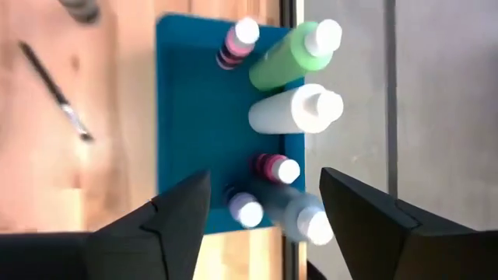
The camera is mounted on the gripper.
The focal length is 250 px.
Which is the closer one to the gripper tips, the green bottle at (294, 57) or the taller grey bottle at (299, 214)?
The taller grey bottle
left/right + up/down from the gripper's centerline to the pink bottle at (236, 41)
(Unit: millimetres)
Left 23 mm; up 57 mm
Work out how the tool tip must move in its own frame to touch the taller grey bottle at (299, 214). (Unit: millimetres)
Right 37 mm; down 92 mm; forward 98 mm
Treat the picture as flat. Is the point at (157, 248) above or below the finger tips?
Below
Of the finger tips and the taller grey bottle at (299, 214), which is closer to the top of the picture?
The finger tips
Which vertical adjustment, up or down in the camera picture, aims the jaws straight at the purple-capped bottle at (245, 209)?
Down
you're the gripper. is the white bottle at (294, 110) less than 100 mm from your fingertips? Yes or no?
No
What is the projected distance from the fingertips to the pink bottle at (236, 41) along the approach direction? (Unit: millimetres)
200 mm
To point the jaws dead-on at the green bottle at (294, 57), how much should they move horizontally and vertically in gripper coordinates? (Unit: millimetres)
Right 36 mm; up 42 mm
